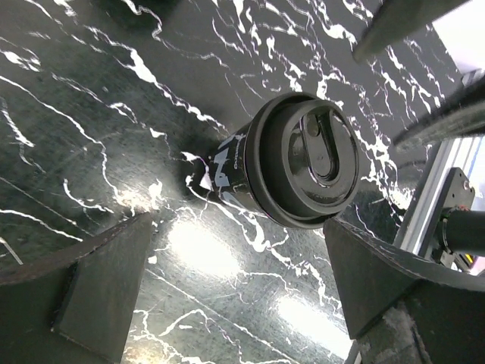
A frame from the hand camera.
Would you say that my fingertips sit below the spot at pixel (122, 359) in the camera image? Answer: No
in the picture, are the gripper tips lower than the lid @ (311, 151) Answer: Yes
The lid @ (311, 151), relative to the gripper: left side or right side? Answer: Right
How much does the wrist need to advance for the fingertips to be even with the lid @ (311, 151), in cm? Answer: About 4.9 cm
